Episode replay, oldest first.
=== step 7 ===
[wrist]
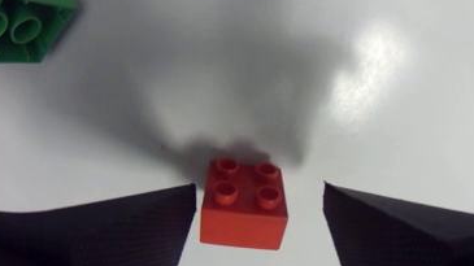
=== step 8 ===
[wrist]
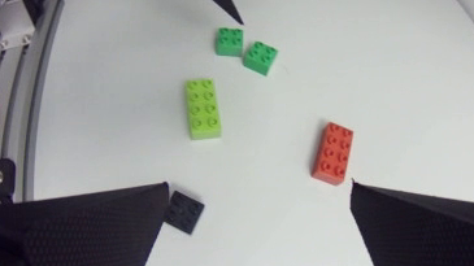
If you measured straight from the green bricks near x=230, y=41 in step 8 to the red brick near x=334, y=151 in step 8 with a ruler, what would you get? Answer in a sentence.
The green bricks near x=230, y=41 in step 8 and the red brick near x=334, y=151 in step 8 are 7 in apart.
